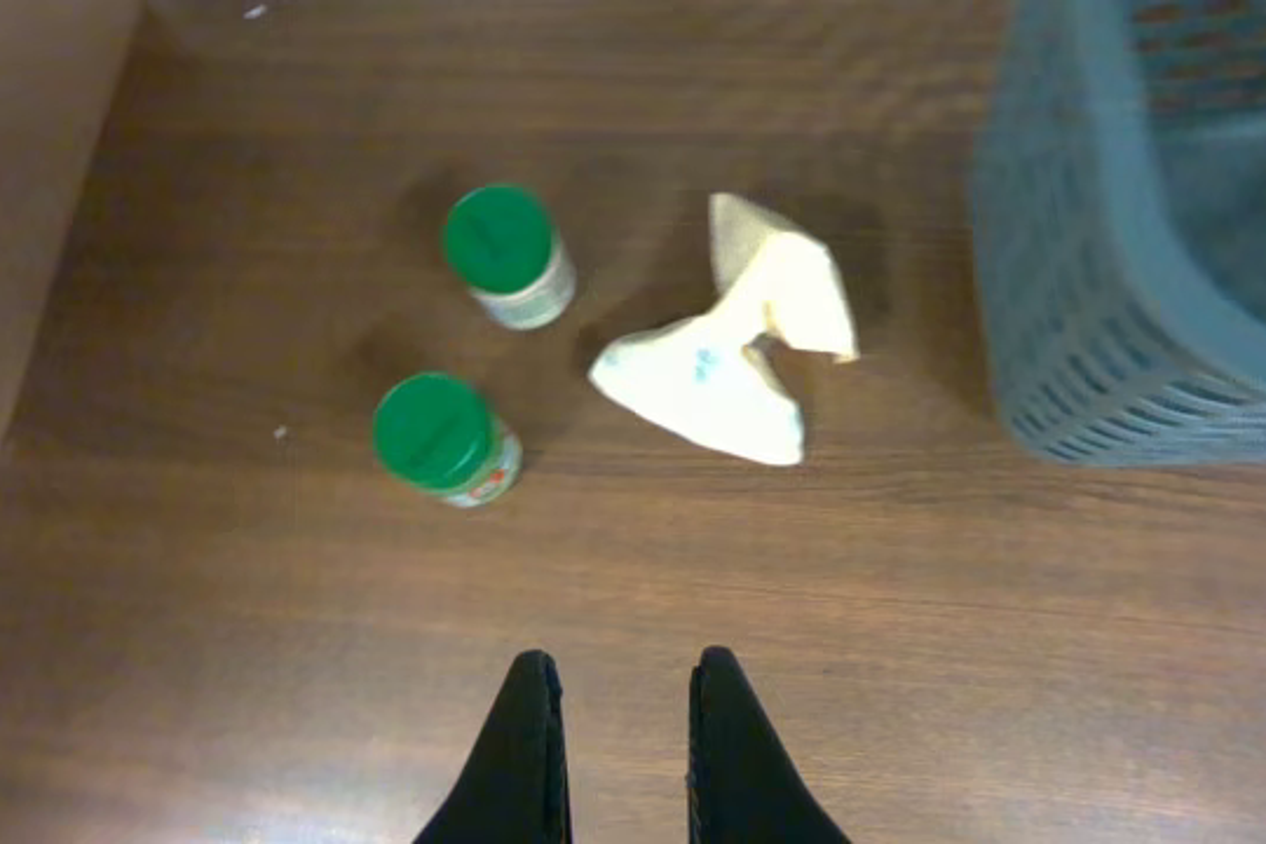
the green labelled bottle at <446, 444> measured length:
9.4 cm
